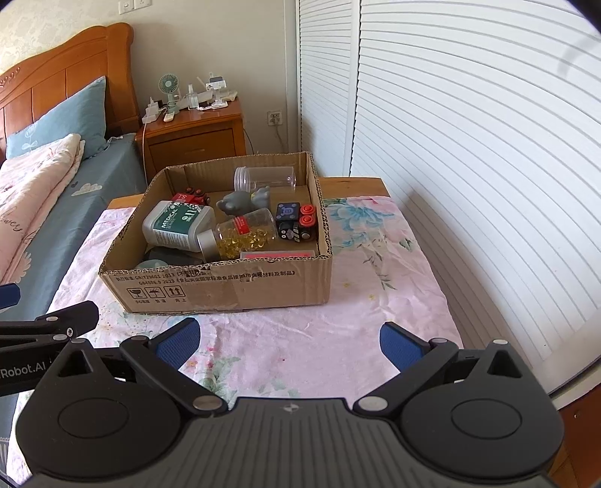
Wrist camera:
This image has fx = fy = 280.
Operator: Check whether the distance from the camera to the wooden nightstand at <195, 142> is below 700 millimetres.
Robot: no
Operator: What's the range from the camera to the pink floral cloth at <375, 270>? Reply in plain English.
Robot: Its depth is about 342 millimetres.
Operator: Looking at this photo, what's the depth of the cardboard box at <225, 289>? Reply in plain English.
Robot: It's 276 millimetres away.
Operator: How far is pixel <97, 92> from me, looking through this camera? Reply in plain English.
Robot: Close to 871 millimetres.
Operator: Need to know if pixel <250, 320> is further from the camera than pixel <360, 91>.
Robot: no
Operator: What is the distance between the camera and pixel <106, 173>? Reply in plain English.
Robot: Roughly 806 millimetres from the viewpoint.
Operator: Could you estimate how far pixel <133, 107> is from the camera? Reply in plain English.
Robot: Close to 1029 millimetres.
